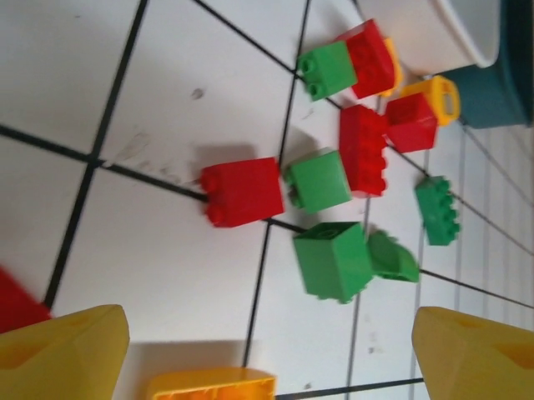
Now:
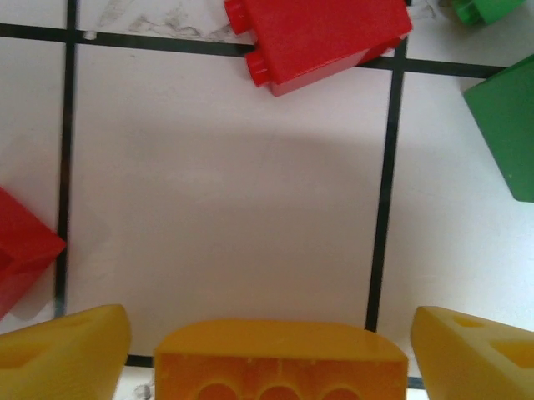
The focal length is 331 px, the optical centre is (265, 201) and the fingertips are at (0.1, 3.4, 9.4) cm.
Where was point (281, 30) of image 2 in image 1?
[236, 201]
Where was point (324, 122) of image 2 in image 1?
[236, 245]
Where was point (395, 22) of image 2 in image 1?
[279, 207]
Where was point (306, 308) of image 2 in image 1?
[213, 357]
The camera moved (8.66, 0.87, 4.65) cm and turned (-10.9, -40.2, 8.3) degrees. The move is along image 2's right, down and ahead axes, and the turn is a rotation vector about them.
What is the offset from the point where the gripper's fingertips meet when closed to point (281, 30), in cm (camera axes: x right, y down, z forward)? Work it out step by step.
Match in image 1: (236, 201)
Lens distortion: small
Without the rotation = (236, 201) rotated by (10.9, 40.2, -8.3) degrees = (495, 112)
Parallax in x = 495 - 281 = 214 px
Pixels from centre = 495 - 265 = 230 px
Depth = (focal length × move right - pixels from centre × move ahead) / parallax = (331 × 8.66 - 230 × 4.65) / 214 = (2866.46 - 1069.5) / 214 = 1796.96 / 214 = 8.4 cm
Right of the camera = (x - centre x) × depth / focal length = (281 - 265) × 8.4 / 331 = 0.4 cm
Down from the camera = (y - centre y) × depth / focal length = (30 - 201) × 8.4 / 331 = -4.3 cm
From the fingertips = (right, down, depth) - fingertips = (0.4, -4.3, 8.4) - (0.1, 3.4, 9.4) = (0.3, -7.7, -1.0) cm
Between the fingers? no
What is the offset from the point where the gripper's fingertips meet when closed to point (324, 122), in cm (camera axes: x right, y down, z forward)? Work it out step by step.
Match in image 1: (236, 245)
Lens distortion: small
Without the rotation = (236, 245) rotated by (10.9, 40.2, -8.3) degrees = (501, 166)
Parallax in x = 501 - 324 = 177 px
Pixels from centre = 501 - 265 = 236 px
Depth = (focal length × move right - pixels from centre × move ahead) / parallax = (331 × 8.66 - 236 × 4.65) / 177 = (2866.46 - 1097.4) / 177 = 1769.06 / 177 = 10.0 cm
Right of the camera = (x - centre x) × depth / focal length = (324 - 265) × 10.0 / 331 = 1.8 cm
Down from the camera = (y - centre y) × depth / focal length = (122 - 201) × 10.0 / 331 = -2.4 cm
From the fingertips = (right, down, depth) - fingertips = (1.8, -2.4, 10.0) - (0.1, 3.4, 9.4) = (1.7, -5.8, 0.6) cm
Between the fingers? no
